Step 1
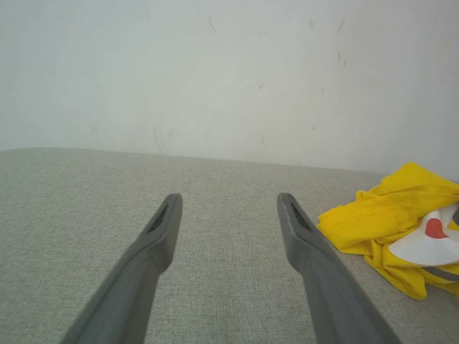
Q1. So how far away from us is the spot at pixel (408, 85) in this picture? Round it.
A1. 21 inches.

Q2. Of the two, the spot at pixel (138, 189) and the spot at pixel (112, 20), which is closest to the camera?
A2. The spot at pixel (138, 189).

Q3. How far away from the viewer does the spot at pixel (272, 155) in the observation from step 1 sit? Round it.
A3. 24 inches.

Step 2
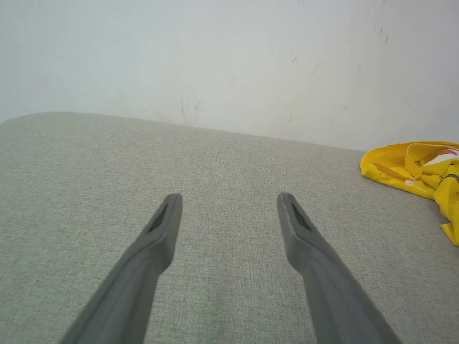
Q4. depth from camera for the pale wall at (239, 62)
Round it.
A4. 20 inches.

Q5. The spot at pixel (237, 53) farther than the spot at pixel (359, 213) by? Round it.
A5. 9 inches.

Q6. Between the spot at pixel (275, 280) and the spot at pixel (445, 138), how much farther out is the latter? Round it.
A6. 15 inches.

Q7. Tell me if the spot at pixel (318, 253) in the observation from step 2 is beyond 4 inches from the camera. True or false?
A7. False.

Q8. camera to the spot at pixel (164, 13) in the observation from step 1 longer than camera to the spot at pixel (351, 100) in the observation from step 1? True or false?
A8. False.

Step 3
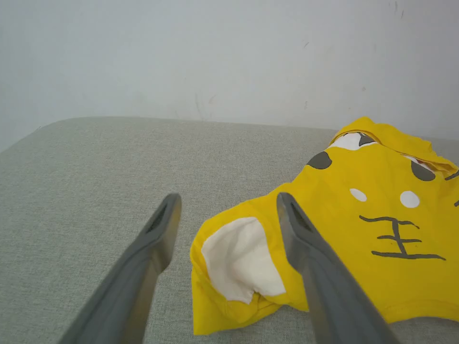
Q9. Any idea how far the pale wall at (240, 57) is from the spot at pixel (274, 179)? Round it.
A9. 14 inches.

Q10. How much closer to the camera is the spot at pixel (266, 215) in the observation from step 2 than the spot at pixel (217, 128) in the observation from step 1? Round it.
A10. 13 inches.

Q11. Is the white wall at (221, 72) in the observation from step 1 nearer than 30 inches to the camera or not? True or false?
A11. True.

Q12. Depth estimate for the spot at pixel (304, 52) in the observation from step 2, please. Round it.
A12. 19 inches.

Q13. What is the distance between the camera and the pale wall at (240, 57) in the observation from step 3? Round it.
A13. 20 inches.

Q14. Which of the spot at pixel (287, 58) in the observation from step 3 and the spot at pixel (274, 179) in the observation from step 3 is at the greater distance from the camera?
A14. The spot at pixel (287, 58) in the observation from step 3.

